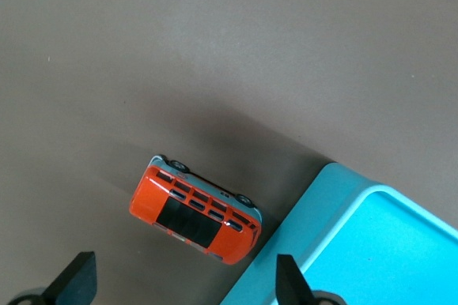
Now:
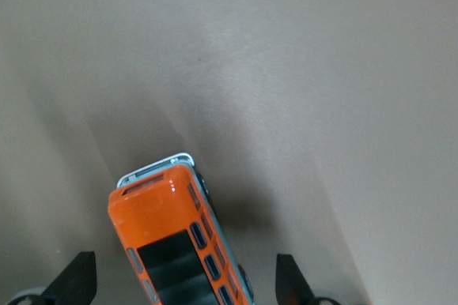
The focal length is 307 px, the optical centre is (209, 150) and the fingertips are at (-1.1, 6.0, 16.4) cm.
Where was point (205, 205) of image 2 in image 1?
[178, 176]
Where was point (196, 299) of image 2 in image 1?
[200, 224]
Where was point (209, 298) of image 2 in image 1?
[204, 220]
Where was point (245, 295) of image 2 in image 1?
[236, 206]
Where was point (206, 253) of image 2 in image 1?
[188, 200]
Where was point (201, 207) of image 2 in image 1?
[173, 179]
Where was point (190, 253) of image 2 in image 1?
[178, 205]
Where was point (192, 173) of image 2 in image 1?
[160, 165]
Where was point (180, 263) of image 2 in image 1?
[178, 213]
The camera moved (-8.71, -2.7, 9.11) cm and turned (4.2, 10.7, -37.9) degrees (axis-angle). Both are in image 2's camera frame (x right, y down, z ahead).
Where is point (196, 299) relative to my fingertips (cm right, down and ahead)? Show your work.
In image 1: (200, 224)
Lens distortion: small
With the camera's turn undone = (200, 224) rotated by (-4.2, -10.7, 37.9) degrees = (91, 208)
Disparity in x = 91 − 196 = -105 px
Pixels from centre = 91 − 209 = -118 px
Depth = (focal length × move right − pixels from centre × move ahead) / disparity = (307 × (-8.71) − (-118) × 9.11) / (-105) = (-2673.97 − (-1074.98)) / (-105) = -1598.99 / (-105) = 15.2 cm
Right of the camera = (x − centre x) × depth / focal length = (196 − 209) × 15.2 / 307 = -0.6 cm
Down from the camera = (y − centre y) × depth / focal length = (299 − 150) × 15.2 / 307 = 7.4 cm
Offset = (right, down, depth) − fingertips = (-0.6, 7.4, 15.2) − (-1.1, 6.0, 16.4) = (0.5, 1.4, -1.2) cm
Between the fingers? maybe
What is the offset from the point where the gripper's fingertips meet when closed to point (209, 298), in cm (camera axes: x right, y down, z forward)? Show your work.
In image 1: (204, 220)
Lens distortion: small
With the camera's turn undone = (204, 220) rotated by (-4.2, -10.7, 37.9) degrees = (97, 207)
Disparity in x = 97 − 209 = -112 px
Pixels from centre = 97 − 209 = -112 px
Depth = (focal length × move right − pixels from centre × move ahead) / disparity = (307 × (-8.71) − (-112) × 9.11) / (-112) = (-2673.97 − (-1020.32)) / (-112) = -1653.65 / (-112) = 14.8 cm
Right of the camera = (x − centre x) × depth / focal length = (209 − 209) × 14.8 / 307 = 0.0 cm
Down from the camera = (y − centre y) × depth / focal length = (298 − 150) × 14.8 / 307 = 7.1 cm
Offset = (right, down, depth) − fingertips = (0.0, 7.1, 14.8) − (-1.1, 6.0, 16.4) = (1.1, 1.1, -1.6) cm
Between the fingers? yes
